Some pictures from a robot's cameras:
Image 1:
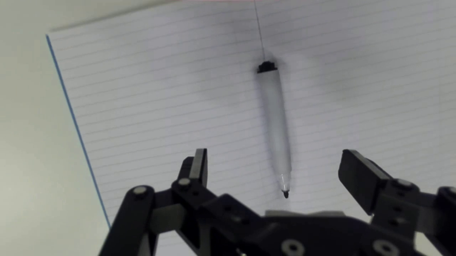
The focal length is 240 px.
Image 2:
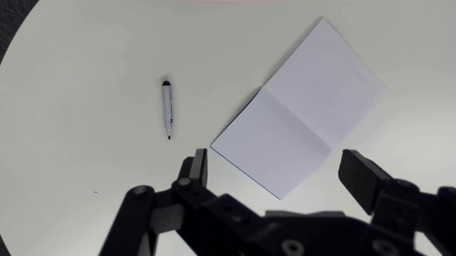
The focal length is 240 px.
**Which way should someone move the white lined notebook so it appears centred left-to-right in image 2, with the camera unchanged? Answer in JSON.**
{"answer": "left"}

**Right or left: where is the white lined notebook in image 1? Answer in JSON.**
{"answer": "left"}

